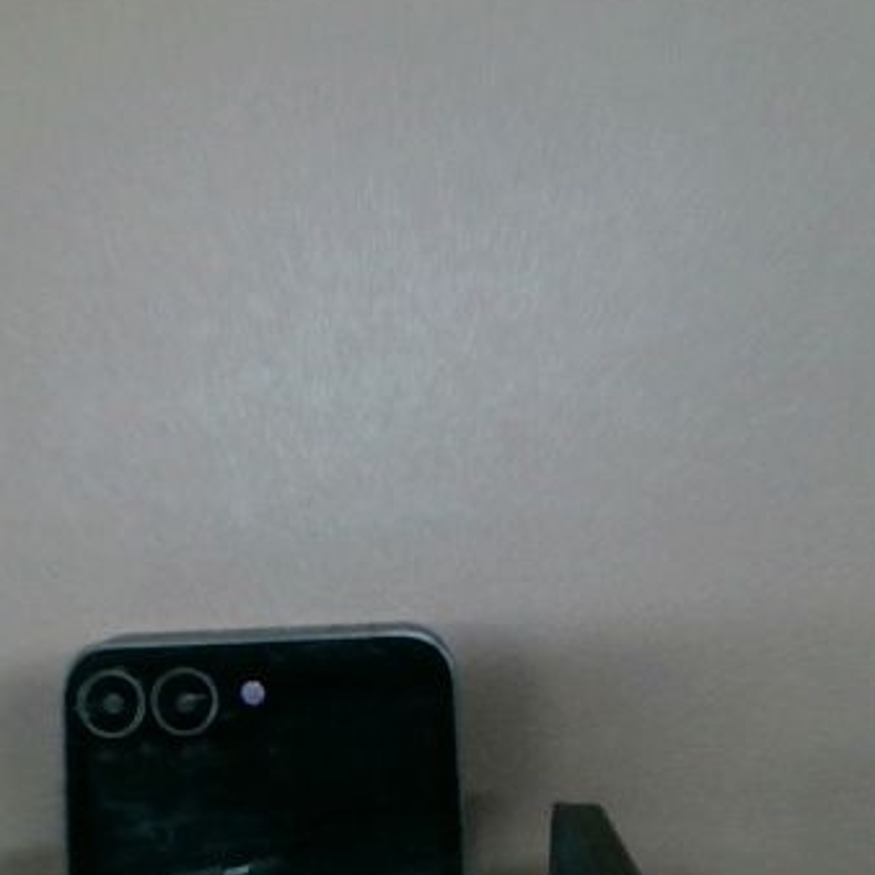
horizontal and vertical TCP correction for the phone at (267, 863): 0.2 cm right, 0.6 cm down
